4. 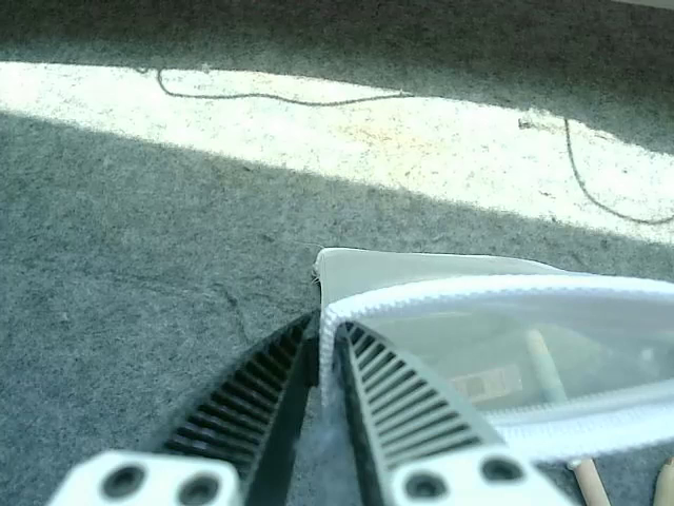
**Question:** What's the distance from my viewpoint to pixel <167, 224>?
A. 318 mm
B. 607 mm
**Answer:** A

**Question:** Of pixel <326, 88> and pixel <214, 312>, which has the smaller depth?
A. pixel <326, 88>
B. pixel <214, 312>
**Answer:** B

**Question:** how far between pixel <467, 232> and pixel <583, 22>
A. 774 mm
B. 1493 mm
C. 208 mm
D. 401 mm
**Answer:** C

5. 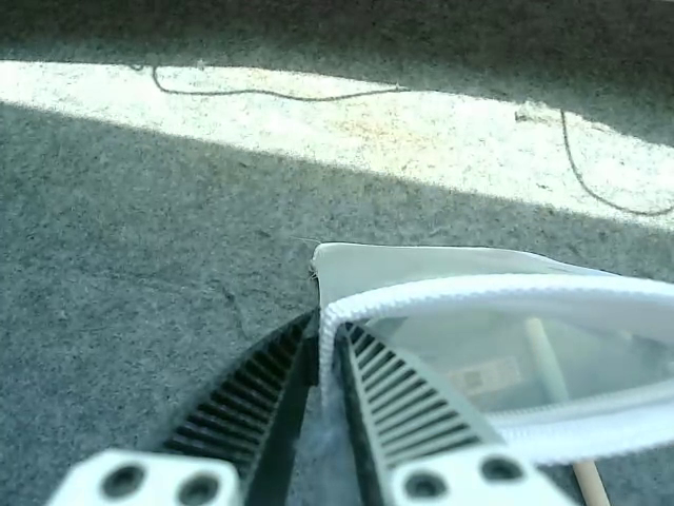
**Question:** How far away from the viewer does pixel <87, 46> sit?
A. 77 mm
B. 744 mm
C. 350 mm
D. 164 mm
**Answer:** C

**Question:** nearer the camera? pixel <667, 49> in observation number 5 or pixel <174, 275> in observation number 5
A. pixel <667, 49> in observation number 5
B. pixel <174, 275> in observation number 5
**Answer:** B

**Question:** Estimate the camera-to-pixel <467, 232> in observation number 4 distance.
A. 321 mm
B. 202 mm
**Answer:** A

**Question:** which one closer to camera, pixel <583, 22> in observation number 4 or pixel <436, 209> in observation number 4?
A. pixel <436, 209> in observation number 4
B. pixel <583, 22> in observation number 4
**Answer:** A

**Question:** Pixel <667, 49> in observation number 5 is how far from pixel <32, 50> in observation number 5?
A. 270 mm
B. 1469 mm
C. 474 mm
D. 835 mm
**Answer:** C

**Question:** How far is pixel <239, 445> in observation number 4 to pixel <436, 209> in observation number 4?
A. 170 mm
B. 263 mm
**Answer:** B

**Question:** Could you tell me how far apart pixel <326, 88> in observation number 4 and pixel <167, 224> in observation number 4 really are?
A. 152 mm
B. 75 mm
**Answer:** A

